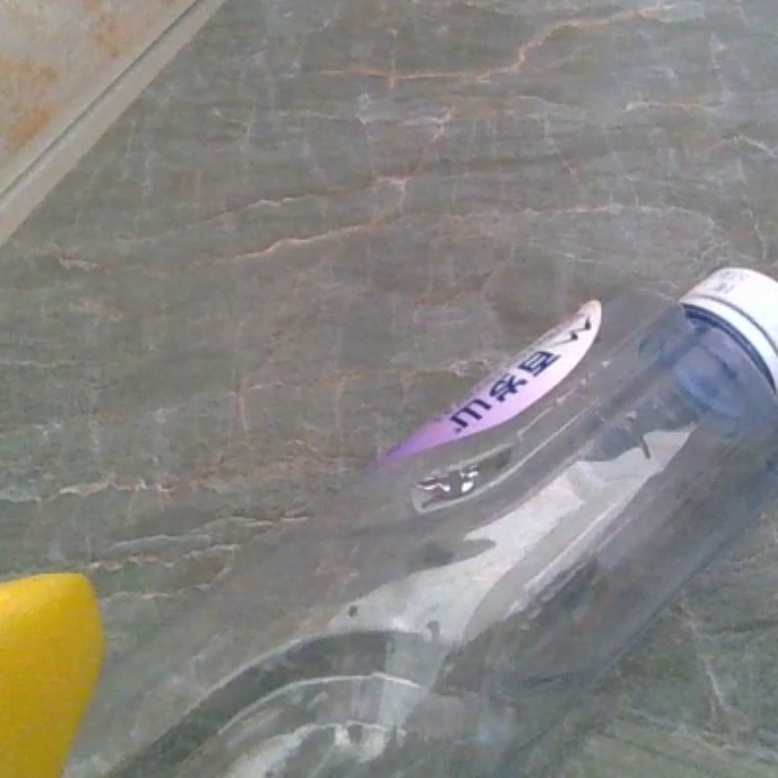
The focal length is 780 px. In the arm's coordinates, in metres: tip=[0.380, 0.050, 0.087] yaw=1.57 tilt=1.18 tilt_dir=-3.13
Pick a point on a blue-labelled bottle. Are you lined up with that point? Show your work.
Blue-labelled bottle: at (411, 635)
Where the gripper would land if lowered straight down: (486, 682)
Offset right in the image ≈ -0.012 m
Offset up in the image ≈ 0.006 m
Image right, in the arm's axes = (cos(yaw), sin(yaw)) = (cos(1.57), sin(1.57)) = (0.001, 1.000)
Image up, in the arm's axes = (-sin(yaw), cos(yaw)) = (-1.000, 0.001)
Move = offset right * image right + offset up * image up = -0.012 * (0.001, 1.000) + 0.006 * (-1.000, 0.001) = (-0.006, -0.012) m
Target = tip + move = (0.380, 0.050) + (-0.006, -0.012) = (0.374, 0.038) m
Length of the move = sqrt((-0.006)^2 + (-0.012)^2) = 0.013 m
Lined up (within 0.02 m)? 0.013 < 0.02, so yes
